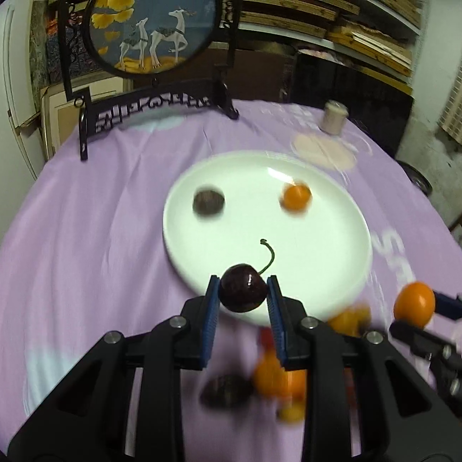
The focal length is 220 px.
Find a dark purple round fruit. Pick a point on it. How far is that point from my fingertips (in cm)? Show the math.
Where the fingertips would meet: at (242, 282), depth ≈ 13.1 cm
Dark purple round fruit: at (243, 291), depth ≈ 10.3 cm
Forward = object depth − fingertip depth = 10.3 − 13.1 = -2.8 cm
Right of the fingertips ≈ 0.1 cm
Down from the fingertips ≈ -0.3 cm
Distance = √(forward² + right² + down²) = √((-2.8)² + 0.1² + (-0.3)²) = 2.8 cm
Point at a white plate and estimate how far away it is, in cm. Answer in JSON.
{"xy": [322, 247], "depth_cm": 26.2}
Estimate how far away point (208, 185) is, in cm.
29.5
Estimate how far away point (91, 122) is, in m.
0.354
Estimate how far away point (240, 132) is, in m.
0.460
